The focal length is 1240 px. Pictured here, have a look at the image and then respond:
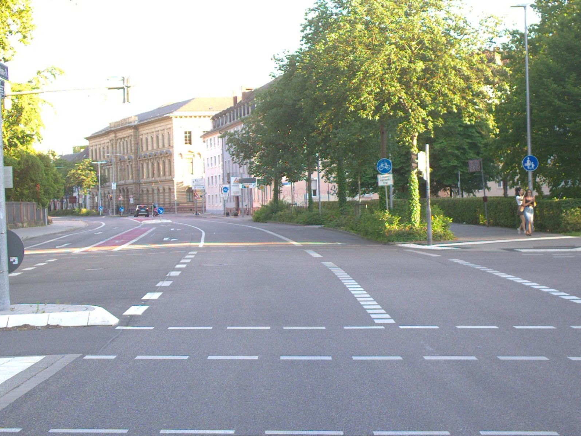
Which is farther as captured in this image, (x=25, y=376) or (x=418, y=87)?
(x=418, y=87)

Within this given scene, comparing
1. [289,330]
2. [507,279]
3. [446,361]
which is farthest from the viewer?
[507,279]

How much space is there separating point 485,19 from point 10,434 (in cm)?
3588

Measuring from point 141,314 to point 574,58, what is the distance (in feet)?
110

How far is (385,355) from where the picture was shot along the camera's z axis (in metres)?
12.4

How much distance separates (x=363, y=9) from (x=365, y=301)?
81.5ft

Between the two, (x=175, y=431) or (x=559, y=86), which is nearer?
(x=175, y=431)

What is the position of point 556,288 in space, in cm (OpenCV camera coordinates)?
(460, 121, 2157)

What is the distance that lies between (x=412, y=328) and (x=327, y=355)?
114 inches

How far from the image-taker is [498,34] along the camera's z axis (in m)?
42.5

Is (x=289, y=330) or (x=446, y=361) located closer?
(x=446, y=361)

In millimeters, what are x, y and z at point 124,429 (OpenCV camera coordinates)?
(-1116, 1408, 8345)

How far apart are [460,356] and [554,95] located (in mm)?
36492

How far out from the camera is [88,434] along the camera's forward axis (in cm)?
818

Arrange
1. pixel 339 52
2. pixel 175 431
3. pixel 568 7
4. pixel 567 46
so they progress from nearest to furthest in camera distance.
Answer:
pixel 175 431 → pixel 339 52 → pixel 567 46 → pixel 568 7

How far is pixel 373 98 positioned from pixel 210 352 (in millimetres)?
28892

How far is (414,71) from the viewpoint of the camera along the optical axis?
45.1 meters

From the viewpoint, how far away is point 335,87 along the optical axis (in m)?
43.5

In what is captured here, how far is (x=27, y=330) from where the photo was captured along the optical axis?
602 inches

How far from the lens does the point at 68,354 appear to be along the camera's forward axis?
41.1 feet

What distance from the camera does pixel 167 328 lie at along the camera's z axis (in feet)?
49.7

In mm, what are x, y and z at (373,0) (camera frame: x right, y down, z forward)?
(2929, -7563, 43680)

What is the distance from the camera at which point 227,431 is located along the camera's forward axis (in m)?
8.34
